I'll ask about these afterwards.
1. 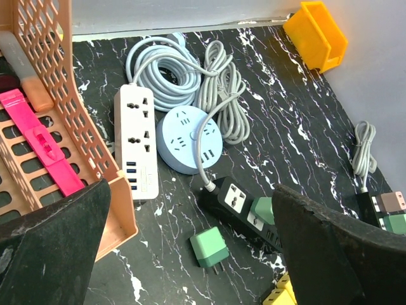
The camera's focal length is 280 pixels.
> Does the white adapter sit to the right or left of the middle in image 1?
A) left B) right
A
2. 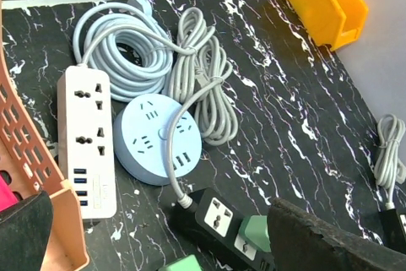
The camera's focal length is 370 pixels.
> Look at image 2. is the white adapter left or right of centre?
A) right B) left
B
